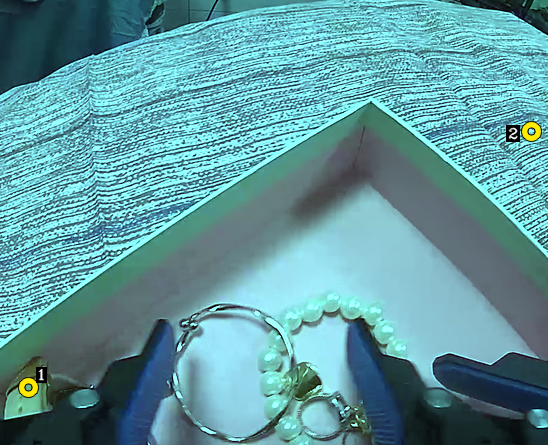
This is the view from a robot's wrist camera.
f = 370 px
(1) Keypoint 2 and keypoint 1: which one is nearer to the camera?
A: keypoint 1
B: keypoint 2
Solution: A
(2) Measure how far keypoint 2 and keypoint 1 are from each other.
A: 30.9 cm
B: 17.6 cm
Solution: A
